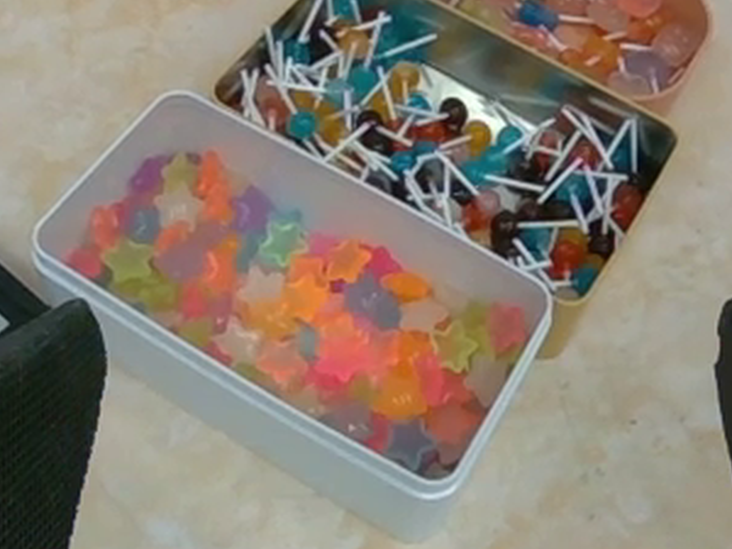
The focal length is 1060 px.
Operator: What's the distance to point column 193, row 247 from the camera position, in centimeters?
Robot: ~45.7 centimeters
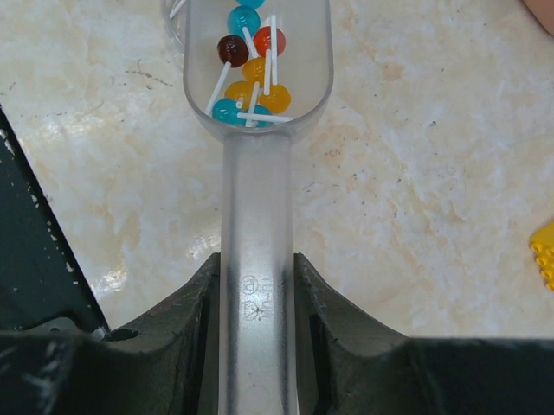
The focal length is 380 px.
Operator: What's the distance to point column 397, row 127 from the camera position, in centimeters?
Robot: ~31.2 centimeters
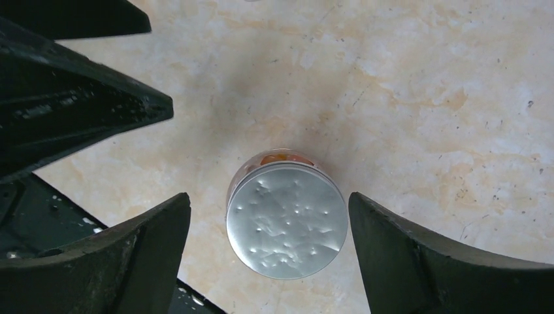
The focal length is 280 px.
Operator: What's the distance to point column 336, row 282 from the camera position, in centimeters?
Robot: ~25.6 centimeters
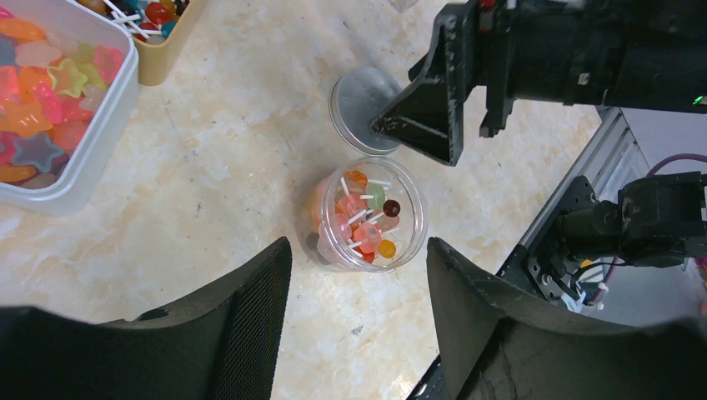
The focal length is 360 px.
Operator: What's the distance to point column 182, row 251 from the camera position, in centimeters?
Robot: ~24.0 centimeters
